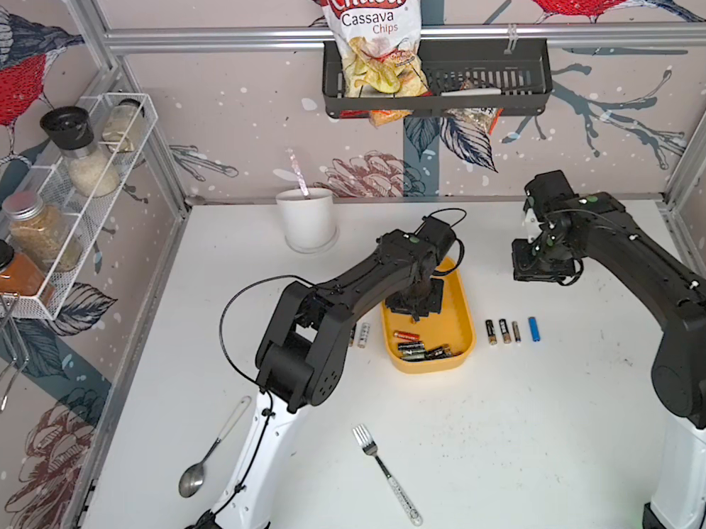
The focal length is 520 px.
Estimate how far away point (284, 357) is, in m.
0.605
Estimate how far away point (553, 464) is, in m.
0.854
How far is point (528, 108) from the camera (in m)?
0.938
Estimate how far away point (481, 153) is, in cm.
121.7
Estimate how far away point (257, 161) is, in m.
1.165
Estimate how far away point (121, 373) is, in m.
1.011
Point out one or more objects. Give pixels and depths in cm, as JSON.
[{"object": "small clear spice jar", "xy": [120, 127], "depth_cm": 85.9}, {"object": "clear acrylic spice rack", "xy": [86, 151], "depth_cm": 76.3}, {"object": "silver metal fork", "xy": [362, 432], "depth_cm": 87.5}]
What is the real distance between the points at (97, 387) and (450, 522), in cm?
67.8
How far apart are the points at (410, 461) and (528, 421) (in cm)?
21.6
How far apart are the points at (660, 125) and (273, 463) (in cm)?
105.7
